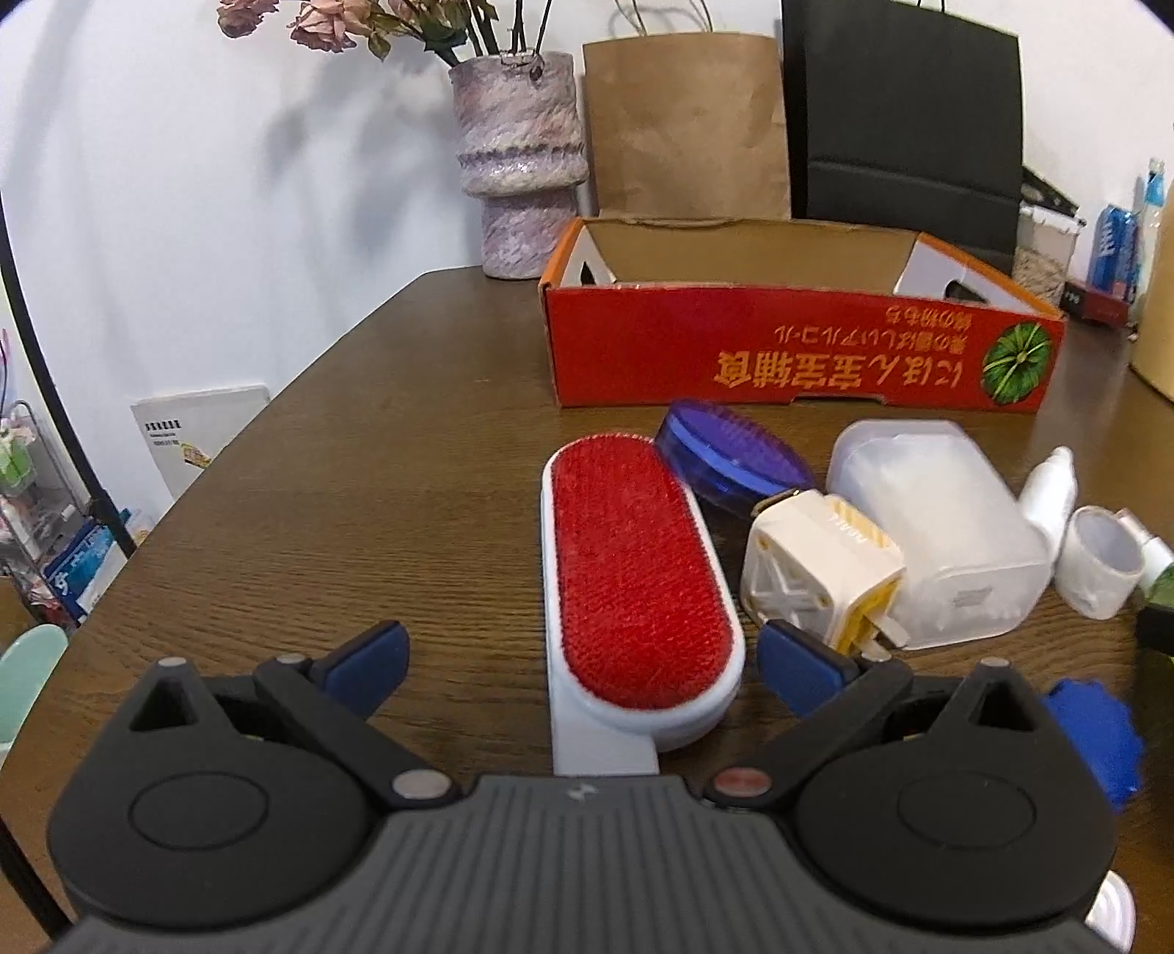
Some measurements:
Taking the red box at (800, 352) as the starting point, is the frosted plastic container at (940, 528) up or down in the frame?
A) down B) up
A
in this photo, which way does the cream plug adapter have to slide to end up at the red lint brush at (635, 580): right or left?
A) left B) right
A
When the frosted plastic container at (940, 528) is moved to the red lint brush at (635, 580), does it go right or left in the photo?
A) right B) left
B
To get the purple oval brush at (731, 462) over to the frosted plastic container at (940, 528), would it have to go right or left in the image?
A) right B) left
A
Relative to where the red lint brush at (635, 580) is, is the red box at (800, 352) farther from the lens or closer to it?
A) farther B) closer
A
